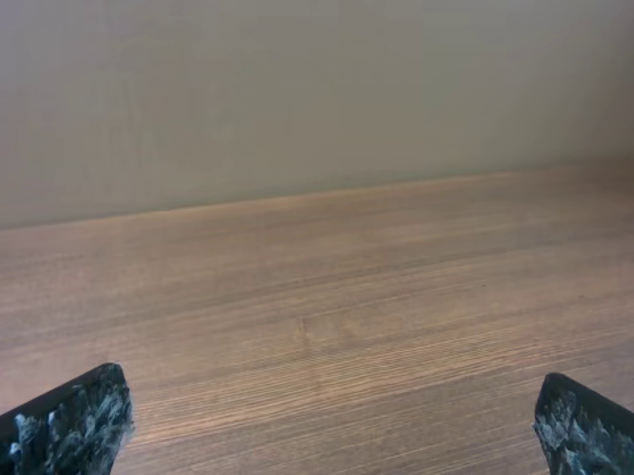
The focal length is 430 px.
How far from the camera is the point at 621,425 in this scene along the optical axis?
6.7 cm

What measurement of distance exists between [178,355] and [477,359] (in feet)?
0.79

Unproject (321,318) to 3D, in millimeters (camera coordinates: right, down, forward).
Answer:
(5, 73, 387)

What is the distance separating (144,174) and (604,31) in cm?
72.2

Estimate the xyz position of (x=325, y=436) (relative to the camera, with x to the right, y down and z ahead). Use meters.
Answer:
(0.006, 0.131, 0.281)

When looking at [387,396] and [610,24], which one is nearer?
[387,396]

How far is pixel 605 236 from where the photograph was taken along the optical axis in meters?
0.50

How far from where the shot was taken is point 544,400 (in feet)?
0.30

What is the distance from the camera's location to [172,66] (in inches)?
20.99

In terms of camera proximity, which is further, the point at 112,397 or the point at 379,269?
the point at 379,269

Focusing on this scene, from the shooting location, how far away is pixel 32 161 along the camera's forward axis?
1.792ft

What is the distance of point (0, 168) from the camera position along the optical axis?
1.778ft

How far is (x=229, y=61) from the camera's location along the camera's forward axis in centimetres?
54.5

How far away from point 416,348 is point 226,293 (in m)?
0.19

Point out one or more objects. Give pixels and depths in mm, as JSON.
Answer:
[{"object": "plain wall", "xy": [338, 91], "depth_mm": 594}]

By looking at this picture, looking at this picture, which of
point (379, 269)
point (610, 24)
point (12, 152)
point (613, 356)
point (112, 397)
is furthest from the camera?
point (610, 24)

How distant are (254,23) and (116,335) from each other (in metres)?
0.39

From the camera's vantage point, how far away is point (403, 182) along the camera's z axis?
662 millimetres
